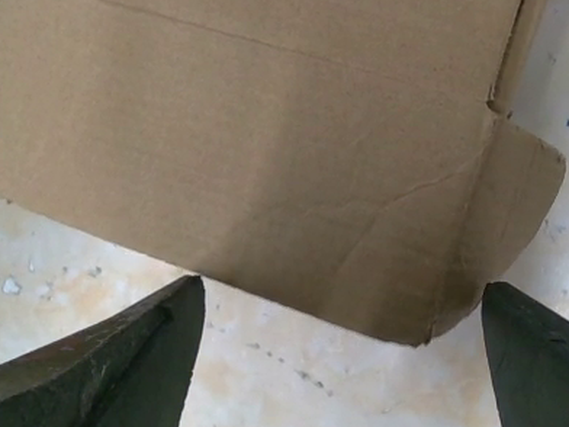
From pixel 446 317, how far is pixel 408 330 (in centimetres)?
1.1

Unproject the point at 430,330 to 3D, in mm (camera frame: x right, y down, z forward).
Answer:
(36, 29, 138)

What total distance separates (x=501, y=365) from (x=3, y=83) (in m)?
0.151

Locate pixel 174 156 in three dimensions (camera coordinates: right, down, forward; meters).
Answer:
(-0.028, -0.015, 0.152)

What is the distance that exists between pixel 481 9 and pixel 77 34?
0.104 meters

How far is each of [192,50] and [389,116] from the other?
0.053m

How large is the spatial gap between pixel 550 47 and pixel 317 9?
0.089 m

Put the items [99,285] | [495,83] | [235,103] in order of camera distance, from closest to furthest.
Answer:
[495,83], [235,103], [99,285]

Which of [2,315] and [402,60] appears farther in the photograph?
[2,315]

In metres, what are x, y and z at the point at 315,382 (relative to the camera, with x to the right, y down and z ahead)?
(0.012, 0.064, 0.216)

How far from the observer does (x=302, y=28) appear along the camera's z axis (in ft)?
0.450

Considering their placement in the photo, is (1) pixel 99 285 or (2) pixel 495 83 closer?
(2) pixel 495 83

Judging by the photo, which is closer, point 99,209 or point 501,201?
point 501,201

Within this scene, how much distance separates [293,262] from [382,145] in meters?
0.037

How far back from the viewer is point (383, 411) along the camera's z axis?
0.682ft

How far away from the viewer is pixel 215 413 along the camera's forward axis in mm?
232

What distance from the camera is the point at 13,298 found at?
0.258 m

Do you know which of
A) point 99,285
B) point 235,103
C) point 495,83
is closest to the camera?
point 495,83

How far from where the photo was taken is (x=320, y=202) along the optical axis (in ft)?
0.462

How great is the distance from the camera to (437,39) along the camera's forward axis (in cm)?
12.7

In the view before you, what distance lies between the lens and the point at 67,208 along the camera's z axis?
164 mm

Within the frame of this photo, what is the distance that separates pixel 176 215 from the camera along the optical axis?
154mm

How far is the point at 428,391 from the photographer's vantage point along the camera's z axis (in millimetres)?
201
